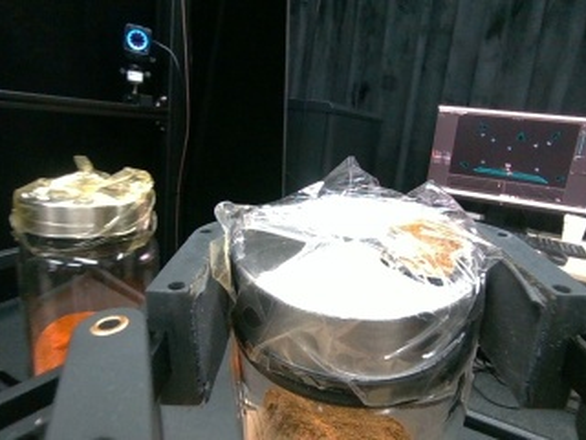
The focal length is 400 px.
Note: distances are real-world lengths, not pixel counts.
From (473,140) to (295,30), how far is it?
3.918ft

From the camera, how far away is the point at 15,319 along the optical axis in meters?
0.266

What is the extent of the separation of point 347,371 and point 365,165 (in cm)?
199.0

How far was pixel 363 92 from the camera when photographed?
83.29 inches

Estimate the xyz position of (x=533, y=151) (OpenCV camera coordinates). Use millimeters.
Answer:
(997, -285, 1589)

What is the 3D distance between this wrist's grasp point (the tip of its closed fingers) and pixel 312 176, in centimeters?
156.5

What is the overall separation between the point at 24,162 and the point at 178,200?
1.493ft

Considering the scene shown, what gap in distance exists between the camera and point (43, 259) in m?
0.162

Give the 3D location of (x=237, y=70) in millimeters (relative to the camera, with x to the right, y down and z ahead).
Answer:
(-185, -497, 1336)

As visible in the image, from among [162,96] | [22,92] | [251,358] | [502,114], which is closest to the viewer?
[251,358]

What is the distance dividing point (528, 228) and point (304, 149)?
3.379 ft

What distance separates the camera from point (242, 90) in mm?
1369

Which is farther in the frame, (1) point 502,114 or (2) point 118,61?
(1) point 502,114

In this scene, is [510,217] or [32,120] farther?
[510,217]

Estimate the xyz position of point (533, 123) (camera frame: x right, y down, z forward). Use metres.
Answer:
(0.992, -0.396, 1.580)

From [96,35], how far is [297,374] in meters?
1.324

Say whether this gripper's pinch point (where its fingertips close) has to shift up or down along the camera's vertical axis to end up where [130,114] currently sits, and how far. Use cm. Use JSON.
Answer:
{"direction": "up", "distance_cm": 32.6}

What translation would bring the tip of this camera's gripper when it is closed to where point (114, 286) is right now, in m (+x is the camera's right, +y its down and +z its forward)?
(-0.090, 0.022, 0.060)

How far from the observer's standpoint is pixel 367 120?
1.909 meters

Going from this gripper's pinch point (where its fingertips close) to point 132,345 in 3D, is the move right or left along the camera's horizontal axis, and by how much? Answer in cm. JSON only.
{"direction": "left", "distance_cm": 3.9}

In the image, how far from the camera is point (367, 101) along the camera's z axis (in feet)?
6.939

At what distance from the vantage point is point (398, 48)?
2.000 meters

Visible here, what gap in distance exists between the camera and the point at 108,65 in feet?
3.891

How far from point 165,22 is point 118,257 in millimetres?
1287

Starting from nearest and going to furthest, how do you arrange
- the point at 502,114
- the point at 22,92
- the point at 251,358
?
the point at 251,358, the point at 22,92, the point at 502,114

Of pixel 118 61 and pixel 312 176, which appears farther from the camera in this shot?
pixel 312 176

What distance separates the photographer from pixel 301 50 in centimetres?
224.6
